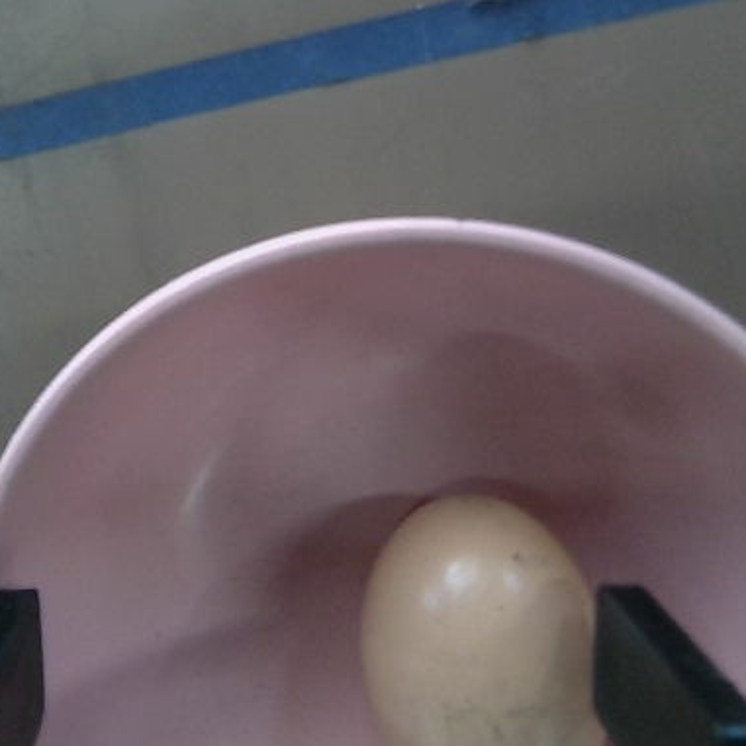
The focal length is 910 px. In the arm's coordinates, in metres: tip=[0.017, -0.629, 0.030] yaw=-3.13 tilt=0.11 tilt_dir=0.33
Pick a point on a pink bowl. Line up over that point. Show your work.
Pink bowl: at (196, 339)
Where the gripper would land: (315, 557)
Gap right in the picture: about -0.019 m
Gap up in the picture: about 0.049 m
Picture right, in the arm's axes = (cos(yaw), sin(yaw)) = (cos(-3.13), sin(-3.13)) = (-1.000, -0.012)
Picture up, in the arm's axes = (-sin(yaw), cos(yaw)) = (0.012, -1.000)
Move = gap right * picture right + gap up * picture up = -0.019 * (-1.000, -0.012) + 0.049 * (0.012, -1.000) = (0.020, -0.049) m
Goal = tip + move = (0.017, -0.629) + (0.020, -0.049) = (0.037, -0.678) m
Length of the move = sqrt(0.020^2 + (-0.049)^2) = 0.053 m
Lined up to begin with (within 0.02 m)? 0.053 >= 0.02, so no
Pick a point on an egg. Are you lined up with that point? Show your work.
Egg: at (480, 613)
Where the gripper would land: (315, 557)
Gap right in the picture: about 0.027 m
Gap up in the picture: about 0.005 m (measured in the arm's xy plane; from this camera angle, the point appears below the landing spot)
Picture right, in the arm's axes = (cos(yaw), sin(yaw)) = (cos(-3.13), sin(-3.13)) = (-1.000, -0.012)
Picture up, in the arm's axes = (-sin(yaw), cos(yaw)) = (0.012, -1.000)
Move = gap right * picture right + gap up * picture up = 0.027 * (-1.000, -0.012) + 0.005 * (0.012, -1.000) = (-0.027, -0.005) m
Goal = tip + move = (0.017, -0.629) + (-0.027, -0.005) = (-0.010, -0.634) m
Length of the move = sqrt((-0.027)^2 + (-0.005)^2) = 0.027 m
Lined up (within 0.02 m)? 0.027 >= 0.02, so no
